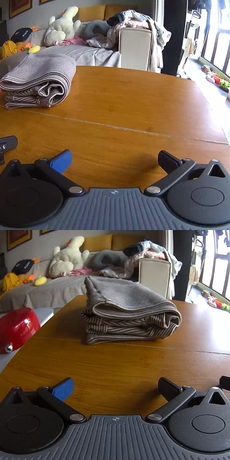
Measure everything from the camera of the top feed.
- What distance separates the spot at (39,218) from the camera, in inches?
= 1.3
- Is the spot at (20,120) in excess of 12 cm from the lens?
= Yep
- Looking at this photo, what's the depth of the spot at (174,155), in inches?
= 6.2
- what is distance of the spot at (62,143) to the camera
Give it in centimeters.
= 16.8
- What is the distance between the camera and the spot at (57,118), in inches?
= 8.2
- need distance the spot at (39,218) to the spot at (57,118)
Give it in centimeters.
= 19.1
